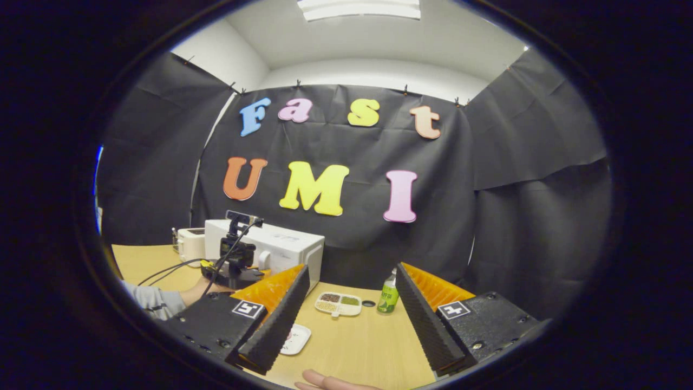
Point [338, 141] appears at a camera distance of 95.5 centimetres.
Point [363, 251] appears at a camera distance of 83.7 centimetres.
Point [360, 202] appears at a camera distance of 88.2 centimetres.
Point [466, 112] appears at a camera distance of 88.8 centimetres.
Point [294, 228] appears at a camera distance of 89.1 centimetres.
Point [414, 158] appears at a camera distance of 89.7 centimetres.
